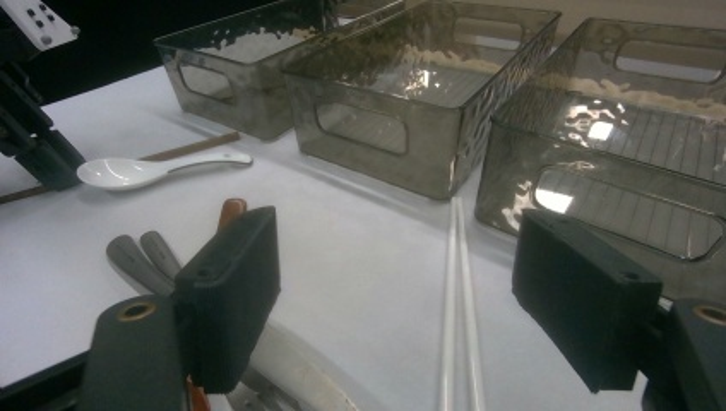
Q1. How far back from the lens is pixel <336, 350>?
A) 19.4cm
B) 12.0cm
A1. A

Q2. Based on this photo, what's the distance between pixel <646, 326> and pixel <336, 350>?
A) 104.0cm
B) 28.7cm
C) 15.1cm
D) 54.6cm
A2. C

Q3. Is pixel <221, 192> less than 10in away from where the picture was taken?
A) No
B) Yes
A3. A

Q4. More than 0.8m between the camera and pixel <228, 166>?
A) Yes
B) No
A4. B

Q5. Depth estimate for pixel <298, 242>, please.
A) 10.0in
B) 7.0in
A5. A

